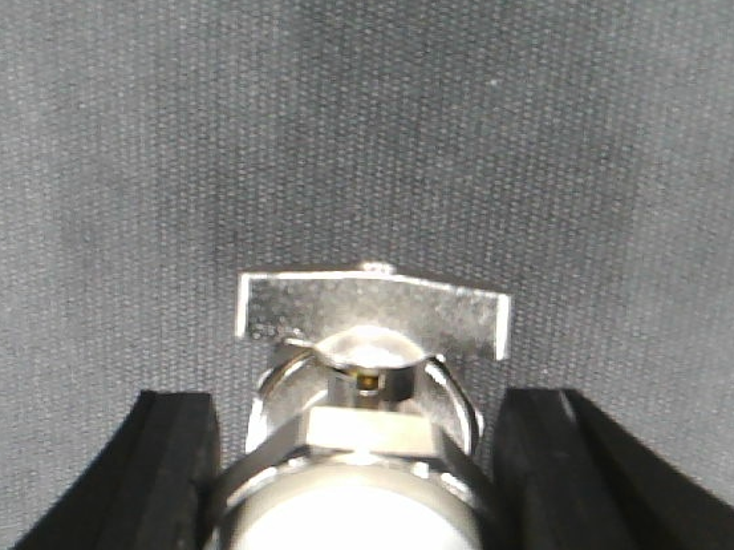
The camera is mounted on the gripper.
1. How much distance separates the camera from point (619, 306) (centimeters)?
15 cm.
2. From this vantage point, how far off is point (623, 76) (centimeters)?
14 cm.
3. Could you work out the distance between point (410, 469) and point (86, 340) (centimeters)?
9 cm.
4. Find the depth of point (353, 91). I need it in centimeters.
14 cm.
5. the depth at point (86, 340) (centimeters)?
15 cm.
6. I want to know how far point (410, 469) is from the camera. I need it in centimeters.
9 cm.
